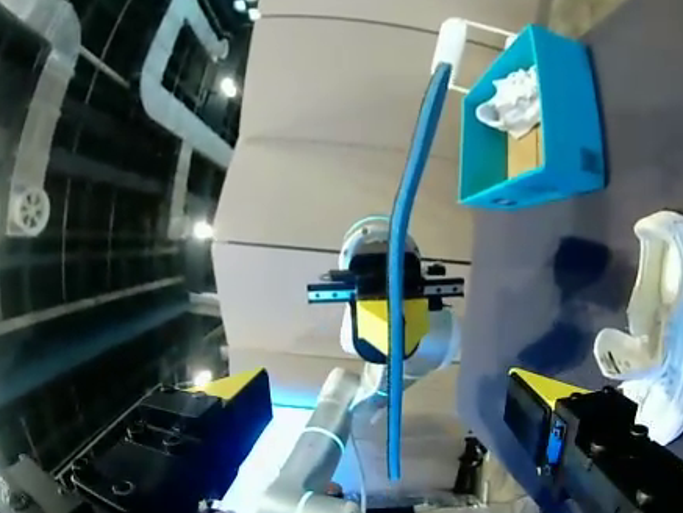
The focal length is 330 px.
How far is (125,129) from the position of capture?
3647 millimetres

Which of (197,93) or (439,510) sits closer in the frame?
(439,510)

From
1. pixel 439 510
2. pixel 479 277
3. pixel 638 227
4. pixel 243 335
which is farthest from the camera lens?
pixel 243 335

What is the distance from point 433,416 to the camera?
2.089 m

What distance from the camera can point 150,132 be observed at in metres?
4.243

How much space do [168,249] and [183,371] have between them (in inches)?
92.21

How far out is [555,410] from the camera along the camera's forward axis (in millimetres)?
72

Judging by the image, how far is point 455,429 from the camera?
6.965 ft

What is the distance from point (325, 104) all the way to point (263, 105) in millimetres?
389

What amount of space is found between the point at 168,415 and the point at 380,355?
25.9 centimetres

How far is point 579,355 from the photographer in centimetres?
44.8

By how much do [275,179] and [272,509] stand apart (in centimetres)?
168.4

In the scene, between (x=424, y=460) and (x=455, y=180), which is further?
(x=424, y=460)

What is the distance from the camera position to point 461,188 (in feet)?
2.516

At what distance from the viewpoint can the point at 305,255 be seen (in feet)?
5.759

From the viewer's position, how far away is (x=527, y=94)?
0.528 meters

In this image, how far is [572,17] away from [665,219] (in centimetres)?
198.0

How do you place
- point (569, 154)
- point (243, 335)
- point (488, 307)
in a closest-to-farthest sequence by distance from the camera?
point (569, 154) < point (488, 307) < point (243, 335)

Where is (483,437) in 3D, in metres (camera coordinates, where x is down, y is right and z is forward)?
(0.513, 0.381, 0.761)

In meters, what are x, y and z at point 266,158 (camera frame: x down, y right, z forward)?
(-0.576, -0.459, 1.876)

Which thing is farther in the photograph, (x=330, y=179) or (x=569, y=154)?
(x=330, y=179)

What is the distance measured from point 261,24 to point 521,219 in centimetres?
190.7

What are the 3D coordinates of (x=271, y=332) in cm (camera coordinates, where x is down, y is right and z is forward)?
(47.5, -45.2, 202.0)
